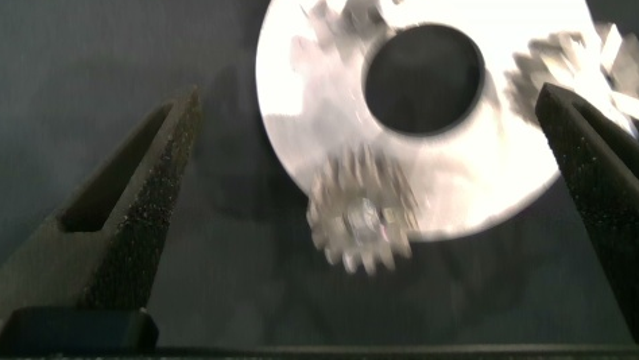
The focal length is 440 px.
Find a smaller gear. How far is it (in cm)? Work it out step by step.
Position in the image: (363, 200)
Edges: (361, 147), (361, 263)
Span in pixels = 263 - 147 = 116 px
Physical span ≈ 4.7 cm
Distance from the camera = focal length · physical span / span in pixels = 440 · 4.7 / 116 = 17.8 cm
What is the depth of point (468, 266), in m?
0.204
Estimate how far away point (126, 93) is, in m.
0.190
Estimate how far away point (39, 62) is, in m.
0.189
